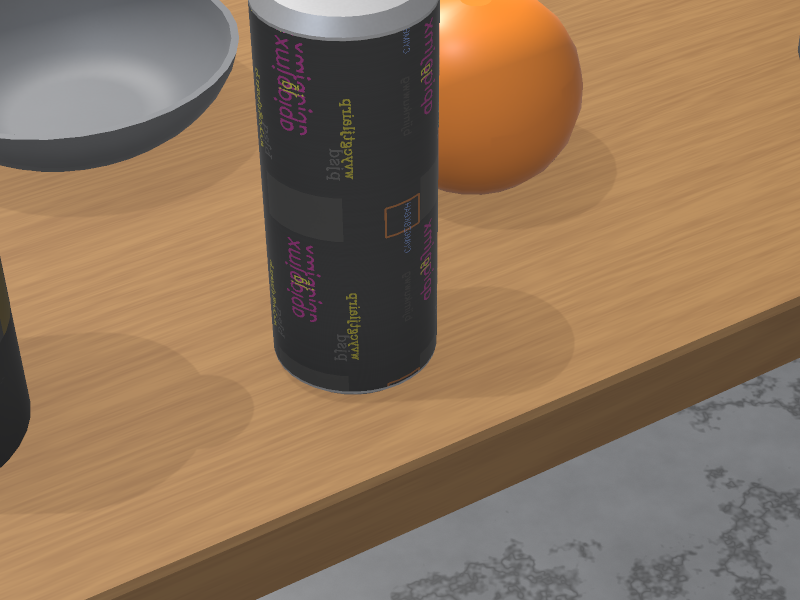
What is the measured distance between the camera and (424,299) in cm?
48.3

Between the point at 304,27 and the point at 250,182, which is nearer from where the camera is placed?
the point at 304,27

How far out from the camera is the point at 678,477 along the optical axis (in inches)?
55.86

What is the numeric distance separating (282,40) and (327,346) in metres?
0.104

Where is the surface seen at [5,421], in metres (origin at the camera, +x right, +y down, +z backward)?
(-0.118, 0.036, -0.469)

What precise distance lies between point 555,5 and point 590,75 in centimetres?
6.1

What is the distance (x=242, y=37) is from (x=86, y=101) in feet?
0.269

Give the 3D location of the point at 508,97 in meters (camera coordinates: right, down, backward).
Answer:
(0.037, -0.069, -0.535)

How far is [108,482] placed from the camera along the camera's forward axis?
468 millimetres

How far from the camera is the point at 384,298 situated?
470 mm

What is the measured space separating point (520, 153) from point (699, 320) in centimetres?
8.5

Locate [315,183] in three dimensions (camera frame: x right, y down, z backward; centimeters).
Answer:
(-2.4, -3.3, -44.3)

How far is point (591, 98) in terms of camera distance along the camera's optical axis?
635 millimetres

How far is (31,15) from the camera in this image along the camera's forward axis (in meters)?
0.651

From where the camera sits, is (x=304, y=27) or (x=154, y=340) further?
(x=154, y=340)

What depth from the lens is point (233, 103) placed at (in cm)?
63.4

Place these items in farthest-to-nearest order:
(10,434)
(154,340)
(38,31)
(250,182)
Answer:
(38,31)
(250,182)
(154,340)
(10,434)

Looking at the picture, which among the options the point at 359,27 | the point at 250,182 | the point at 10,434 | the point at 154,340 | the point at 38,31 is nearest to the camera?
the point at 359,27

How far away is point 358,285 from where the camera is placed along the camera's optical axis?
0.465 meters

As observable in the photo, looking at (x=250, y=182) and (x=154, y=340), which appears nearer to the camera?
(x=154, y=340)

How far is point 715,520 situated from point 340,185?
100.6cm

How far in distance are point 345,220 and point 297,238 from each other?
18 millimetres

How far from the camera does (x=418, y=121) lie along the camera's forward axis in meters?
0.440
